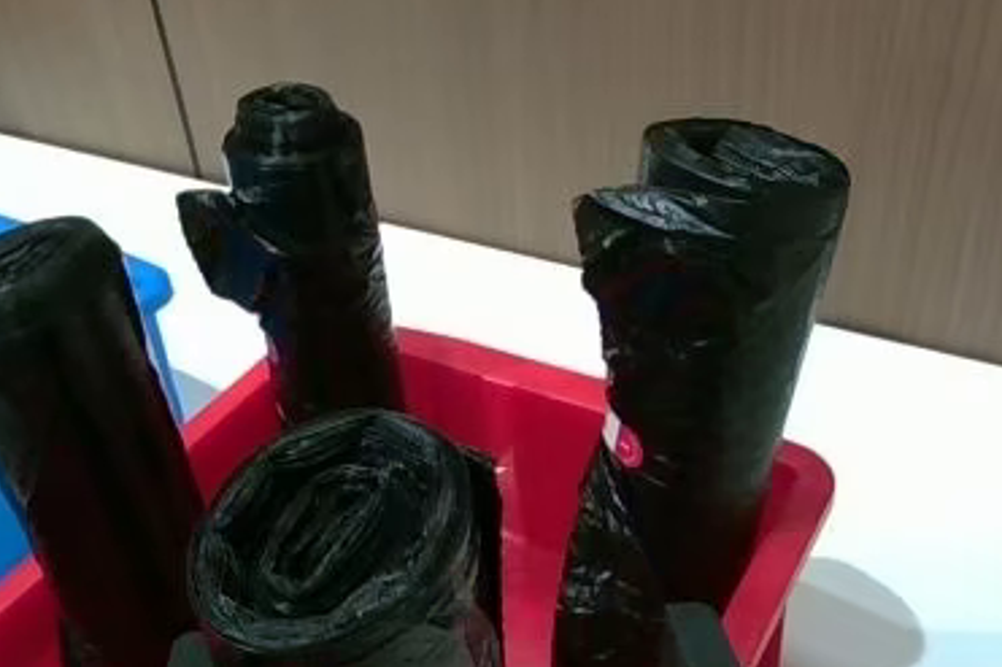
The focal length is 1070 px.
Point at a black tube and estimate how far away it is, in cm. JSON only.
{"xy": [33, 317], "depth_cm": 21.4}
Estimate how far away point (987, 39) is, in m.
0.360
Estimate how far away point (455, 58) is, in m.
0.489
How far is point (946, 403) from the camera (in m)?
0.403
